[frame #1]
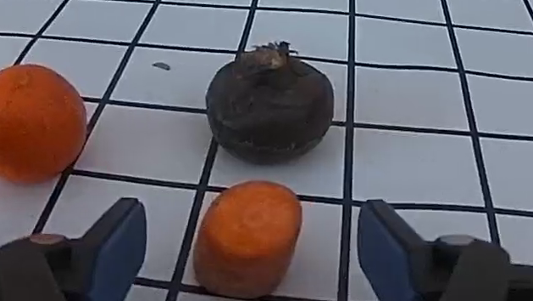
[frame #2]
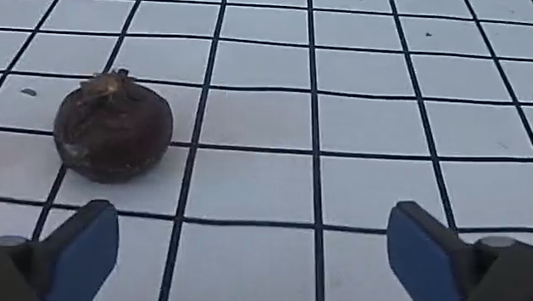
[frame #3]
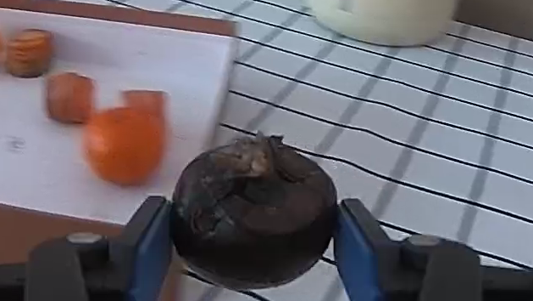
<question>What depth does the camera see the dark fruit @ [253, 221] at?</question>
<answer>About 5.3 inches from the camera.</answer>
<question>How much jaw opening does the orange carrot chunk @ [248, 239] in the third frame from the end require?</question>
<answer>Around 1.0 inches, I'd say.</answer>
